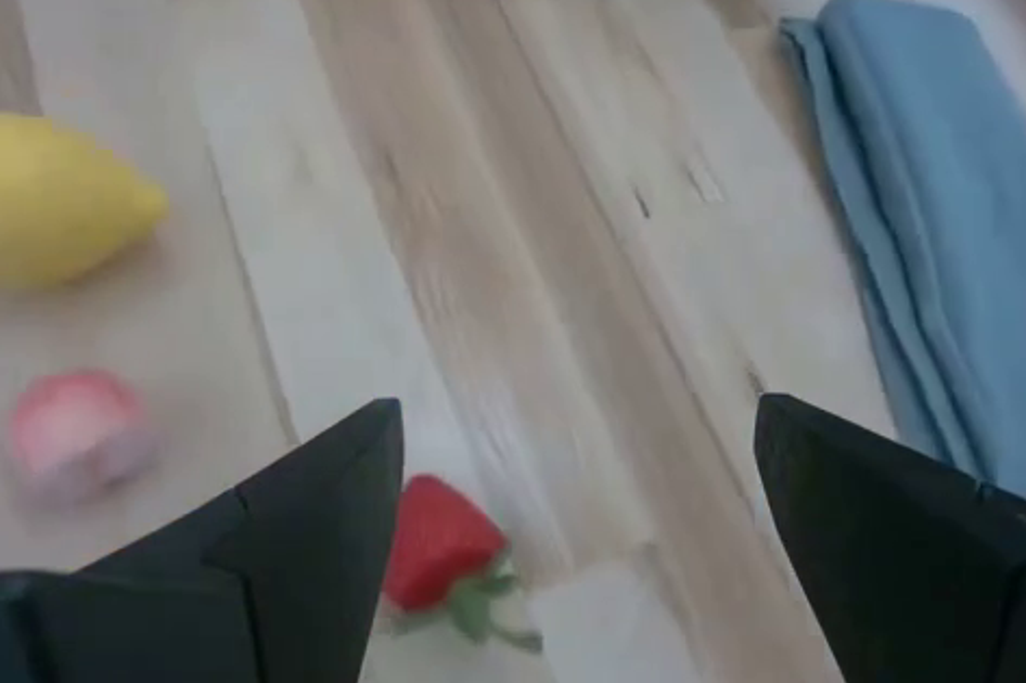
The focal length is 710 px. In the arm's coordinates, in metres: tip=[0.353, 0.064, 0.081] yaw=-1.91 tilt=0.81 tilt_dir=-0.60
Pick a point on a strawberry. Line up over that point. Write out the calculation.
Strawberry: pixel (443, 545)
Spot straight below the gripper: (478, 494)
Error right in the image ≈ -0.009 m
Error up in the image ≈ -0.013 m
Image right, in the arm's axes = (cos(yaw), sin(yaw)) = (cos(-1.91), sin(-1.91)) = (-0.333, -0.943)
Image up, in the arm's axes = (-sin(yaw), cos(yaw)) = (0.943, -0.333)
Move = error right × image right + error up × image up = -0.009 × (-0.333, -0.943) + (-0.013) × (0.943, -0.333) = (-0.009, 0.013) m
New position = tip + move = (0.353, 0.064) + (-0.009, 0.013) = (0.344, 0.077) m
Distance to move = √((-0.009)² + 0.013²) = 0.016 m
Already lined up (within 0.02 m)? 0.016 < 0.02, so yes
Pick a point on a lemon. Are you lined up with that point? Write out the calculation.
Lemon: pixel (5, 200)
Spot straight below the gripper: (478, 494)
Error right in the image ≈ -0.115 m
Error up in the image ≈ 0.058 m
Image right, in the arm's axes = (cos(yaw), sin(yaw)) = (cos(-1.91), sin(-1.91)) = (-0.333, -0.943)
Image up, in the arm's axes = (-sin(yaw), cos(yaw)) = (0.943, -0.333)
Move = error right × image right + error up × image up = -0.115 × (-0.333, -0.943) + 0.058 × (0.943, -0.333) = (0.093, 0.089) m
New position = tip + move = (0.353, 0.064) + (0.093, 0.089) = (0.446, 0.153) m
Distance to move = √(0.093² + 0.089²) = 0.129 m
Lined up (within 0.02 m)? 0.129 ≥ 0.02, so no
